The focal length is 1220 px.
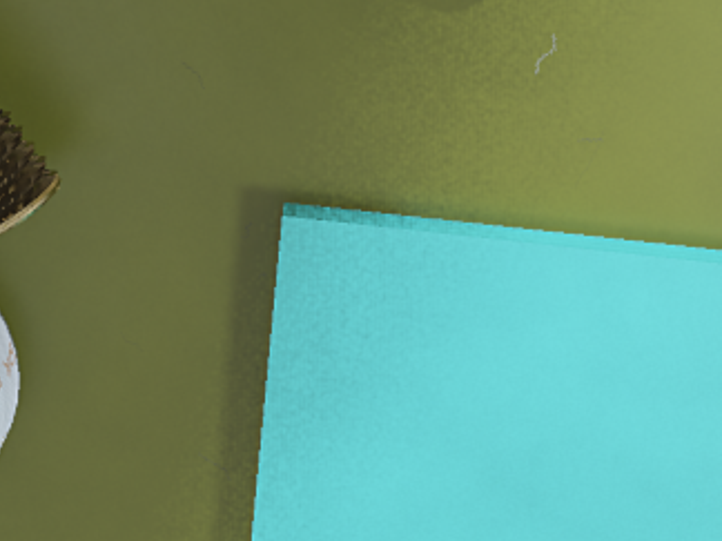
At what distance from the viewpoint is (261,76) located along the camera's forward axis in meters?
0.22

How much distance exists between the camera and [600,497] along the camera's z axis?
256 millimetres

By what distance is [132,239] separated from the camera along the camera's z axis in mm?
237

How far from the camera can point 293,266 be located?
23.2 cm

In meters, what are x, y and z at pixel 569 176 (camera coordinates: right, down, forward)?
(0.040, -0.018, 0.232)

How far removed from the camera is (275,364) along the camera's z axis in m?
0.24

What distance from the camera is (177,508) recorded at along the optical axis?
0.27 meters

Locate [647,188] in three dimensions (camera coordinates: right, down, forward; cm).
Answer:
(5.5, -1.6, 23.3)

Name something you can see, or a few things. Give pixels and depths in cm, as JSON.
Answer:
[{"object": "tile", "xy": [504, 424], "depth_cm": 24.8}]

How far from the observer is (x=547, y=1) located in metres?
0.22

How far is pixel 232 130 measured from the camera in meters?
0.23
